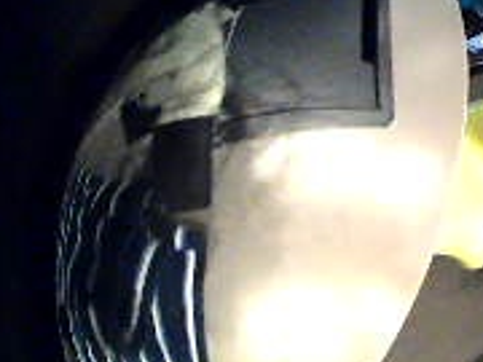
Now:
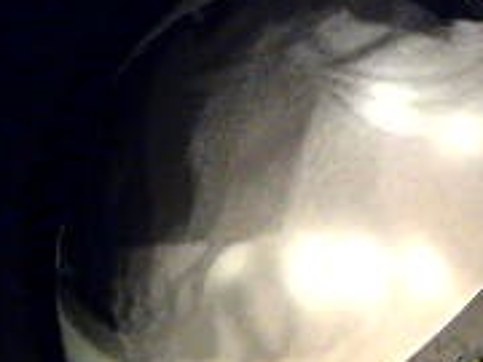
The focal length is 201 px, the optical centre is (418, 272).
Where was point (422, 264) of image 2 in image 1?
out of view
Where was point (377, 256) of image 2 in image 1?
out of view
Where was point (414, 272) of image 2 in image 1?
out of view
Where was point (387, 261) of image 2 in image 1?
out of view
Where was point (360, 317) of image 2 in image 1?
out of view
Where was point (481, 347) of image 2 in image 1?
out of view
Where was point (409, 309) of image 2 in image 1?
out of view
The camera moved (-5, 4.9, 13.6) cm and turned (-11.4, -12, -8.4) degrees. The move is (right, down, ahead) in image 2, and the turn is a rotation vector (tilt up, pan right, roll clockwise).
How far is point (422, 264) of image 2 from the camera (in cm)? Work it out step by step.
Same point in image 1: out of view, so can't triangulate
Estimated depth: about 7.2 cm
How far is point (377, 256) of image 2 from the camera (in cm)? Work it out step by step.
Same point in image 1: out of view, so can't triangulate
Estimated depth: about 6.2 cm
